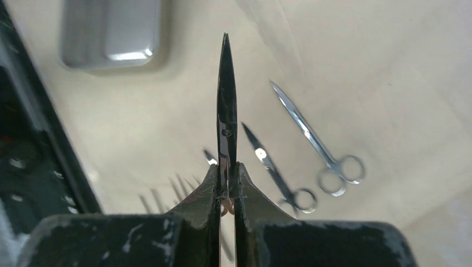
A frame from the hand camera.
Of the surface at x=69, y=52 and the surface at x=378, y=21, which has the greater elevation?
the surface at x=69, y=52
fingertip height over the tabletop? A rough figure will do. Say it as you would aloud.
one hundred fifty-nine millimetres
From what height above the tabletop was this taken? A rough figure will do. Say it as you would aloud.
three hundred five millimetres
